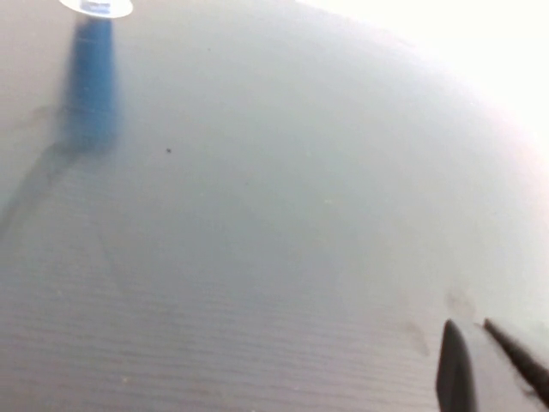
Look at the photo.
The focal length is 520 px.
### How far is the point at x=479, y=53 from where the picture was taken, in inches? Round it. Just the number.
24

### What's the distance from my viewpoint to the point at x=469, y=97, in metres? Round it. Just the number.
0.50

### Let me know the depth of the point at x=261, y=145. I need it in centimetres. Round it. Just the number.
32

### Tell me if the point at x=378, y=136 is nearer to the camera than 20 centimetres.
nope

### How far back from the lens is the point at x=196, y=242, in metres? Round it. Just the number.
0.24

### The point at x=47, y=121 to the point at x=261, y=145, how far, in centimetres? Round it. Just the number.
12

